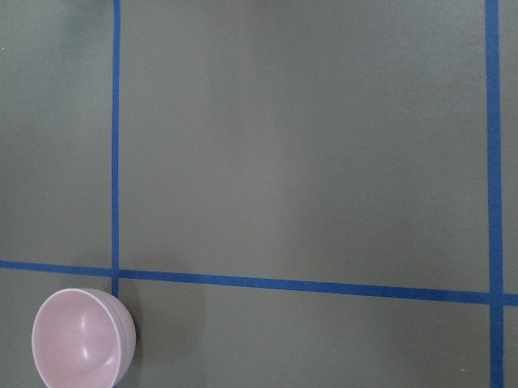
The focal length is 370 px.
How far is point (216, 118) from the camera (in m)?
0.407
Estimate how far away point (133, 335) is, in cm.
40.6
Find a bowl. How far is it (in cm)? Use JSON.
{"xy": [83, 329], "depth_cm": 44.1}
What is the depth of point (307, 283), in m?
0.368
